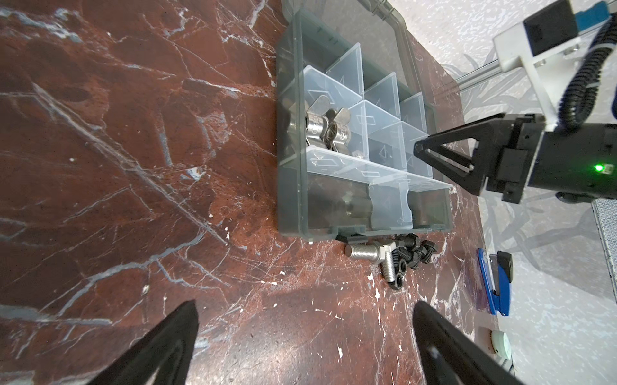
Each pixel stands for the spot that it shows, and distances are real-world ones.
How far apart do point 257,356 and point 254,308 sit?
35 mm

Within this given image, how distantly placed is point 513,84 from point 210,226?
2.837 ft

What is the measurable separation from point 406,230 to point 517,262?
578mm

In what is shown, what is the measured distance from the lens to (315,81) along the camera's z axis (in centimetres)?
19.3

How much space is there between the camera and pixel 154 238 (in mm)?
145

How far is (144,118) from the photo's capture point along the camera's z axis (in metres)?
0.15

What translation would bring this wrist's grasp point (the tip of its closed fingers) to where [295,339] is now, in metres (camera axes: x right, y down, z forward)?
(-0.010, 0.076, 0.104)

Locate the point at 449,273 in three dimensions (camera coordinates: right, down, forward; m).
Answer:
(0.281, 0.152, 0.428)

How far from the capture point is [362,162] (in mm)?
207

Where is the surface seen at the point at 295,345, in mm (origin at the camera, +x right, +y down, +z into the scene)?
(-11, 131, 198)

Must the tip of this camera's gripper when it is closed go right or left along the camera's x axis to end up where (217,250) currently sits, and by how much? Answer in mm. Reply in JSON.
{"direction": "left", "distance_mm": 69}

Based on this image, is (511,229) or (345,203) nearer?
(345,203)

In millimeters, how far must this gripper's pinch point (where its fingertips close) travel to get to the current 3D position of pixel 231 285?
99

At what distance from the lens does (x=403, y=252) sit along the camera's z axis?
310 mm

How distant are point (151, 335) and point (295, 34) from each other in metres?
0.22

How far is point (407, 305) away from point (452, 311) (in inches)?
6.52

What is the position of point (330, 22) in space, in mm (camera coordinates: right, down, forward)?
(33, -222, 303)

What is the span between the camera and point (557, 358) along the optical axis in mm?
521

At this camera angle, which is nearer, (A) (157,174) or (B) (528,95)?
(A) (157,174)

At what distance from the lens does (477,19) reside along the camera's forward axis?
51.0cm

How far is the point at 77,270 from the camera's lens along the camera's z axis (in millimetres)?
121

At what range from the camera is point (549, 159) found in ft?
0.61

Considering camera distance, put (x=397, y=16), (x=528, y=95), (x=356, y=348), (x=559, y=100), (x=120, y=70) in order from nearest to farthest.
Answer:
(x=120, y=70)
(x=559, y=100)
(x=356, y=348)
(x=397, y=16)
(x=528, y=95)

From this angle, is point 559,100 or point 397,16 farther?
point 397,16

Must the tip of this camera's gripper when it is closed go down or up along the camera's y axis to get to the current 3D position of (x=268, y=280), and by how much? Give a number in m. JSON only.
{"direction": "down", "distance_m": 0.022}

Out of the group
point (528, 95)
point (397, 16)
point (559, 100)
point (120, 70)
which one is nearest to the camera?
point (120, 70)

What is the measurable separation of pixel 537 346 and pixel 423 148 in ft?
2.23
